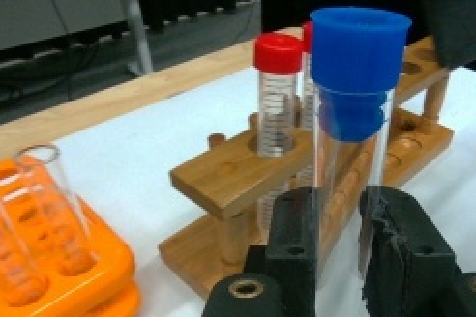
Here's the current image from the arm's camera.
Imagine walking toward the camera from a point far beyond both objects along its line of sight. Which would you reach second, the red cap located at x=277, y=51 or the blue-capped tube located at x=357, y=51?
the blue-capped tube

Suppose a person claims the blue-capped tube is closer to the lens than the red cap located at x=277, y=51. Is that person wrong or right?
right

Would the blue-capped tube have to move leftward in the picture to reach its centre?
yes

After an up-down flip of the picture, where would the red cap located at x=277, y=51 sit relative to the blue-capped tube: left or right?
left

